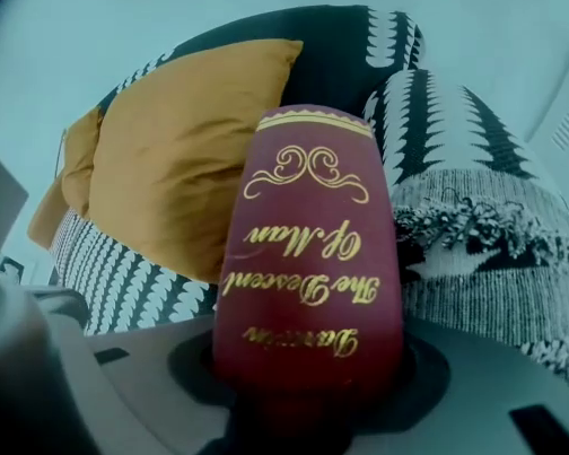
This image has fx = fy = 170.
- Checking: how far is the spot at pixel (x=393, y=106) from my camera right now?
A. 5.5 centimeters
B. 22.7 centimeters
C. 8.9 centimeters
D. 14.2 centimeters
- D.
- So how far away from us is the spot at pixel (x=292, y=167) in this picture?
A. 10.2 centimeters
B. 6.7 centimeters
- B.
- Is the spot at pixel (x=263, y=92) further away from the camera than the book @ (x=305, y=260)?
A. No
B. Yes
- B.
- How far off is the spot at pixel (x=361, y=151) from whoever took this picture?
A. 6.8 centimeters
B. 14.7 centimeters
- A.
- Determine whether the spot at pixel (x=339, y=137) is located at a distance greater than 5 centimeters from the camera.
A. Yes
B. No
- A.
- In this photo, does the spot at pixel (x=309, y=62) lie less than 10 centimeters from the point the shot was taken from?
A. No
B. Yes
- A.
